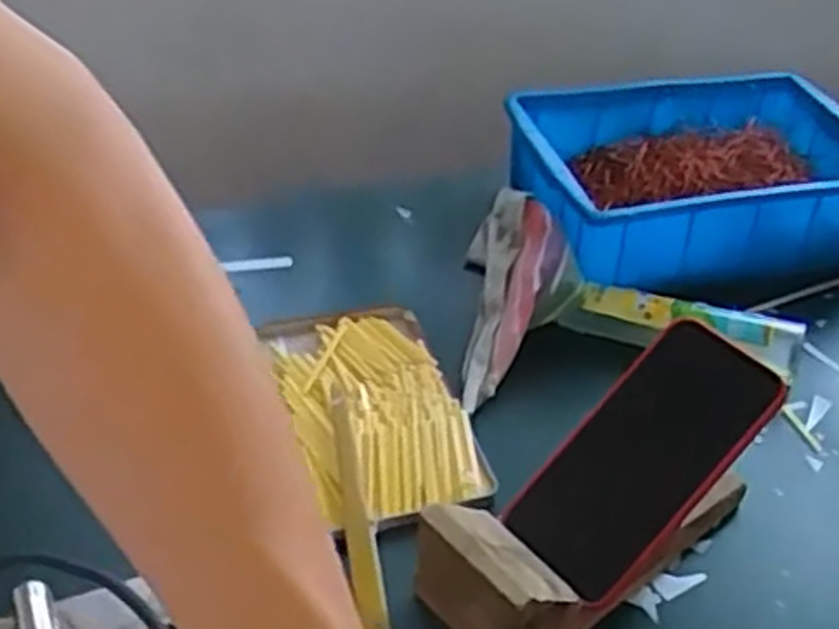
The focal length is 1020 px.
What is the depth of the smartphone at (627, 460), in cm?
57.2
